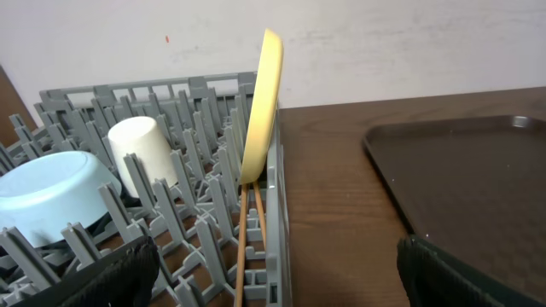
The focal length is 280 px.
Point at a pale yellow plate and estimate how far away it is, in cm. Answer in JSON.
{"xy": [270, 66], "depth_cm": 25.3}
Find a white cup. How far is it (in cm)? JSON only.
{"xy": [135, 136], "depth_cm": 31.9}
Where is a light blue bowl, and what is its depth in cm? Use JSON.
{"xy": [49, 196], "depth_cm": 25.3}
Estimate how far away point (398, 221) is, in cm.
31.3
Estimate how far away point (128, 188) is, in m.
0.340
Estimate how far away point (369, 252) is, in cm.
28.1
